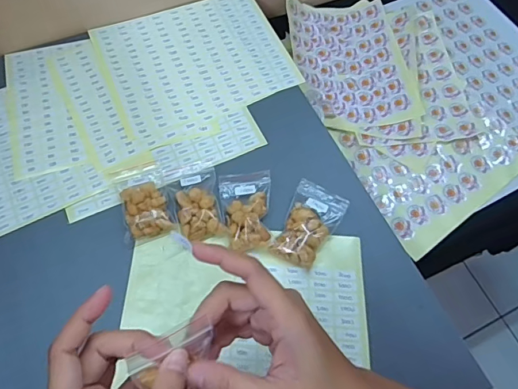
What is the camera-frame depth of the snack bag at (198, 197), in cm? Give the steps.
Opposite edges: (185, 167), (207, 239)
Actual size across the line of sight: about 7.2 cm
Apparent size = sqrt((207 - 185)^2 + (239 - 167)^2) = 75 px
Focal length: about 430 px
Depth = focal length * actual size / apparent size = 430 * 7.2 / 75 = 41.3 cm
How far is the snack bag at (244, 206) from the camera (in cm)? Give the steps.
Opposite edges: (244, 173), (244, 251)
Actual size across the line of sight: about 7.3 cm
Apparent size = 251 - 173 = 78 px
Depth = focal length * actual size / apparent size = 430 * 7.3 / 78 = 40.2 cm
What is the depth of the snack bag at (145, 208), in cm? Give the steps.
Opposite edges: (132, 168), (156, 237)
Actual size across the line of sight: about 6.9 cm
Apparent size = sqrt((156 - 132)^2 + (237 - 168)^2) = 73 px
Depth = focal length * actual size / apparent size = 430 * 6.9 / 73 = 40.6 cm
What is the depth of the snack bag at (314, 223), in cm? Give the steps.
Opposite edges: (325, 189), (289, 263)
Actual size across the line of sight: about 7.7 cm
Apparent size = sqrt((325 - 289)^2 + (263 - 189)^2) = 82 px
Depth = focal length * actual size / apparent size = 430 * 7.7 / 82 = 40.4 cm
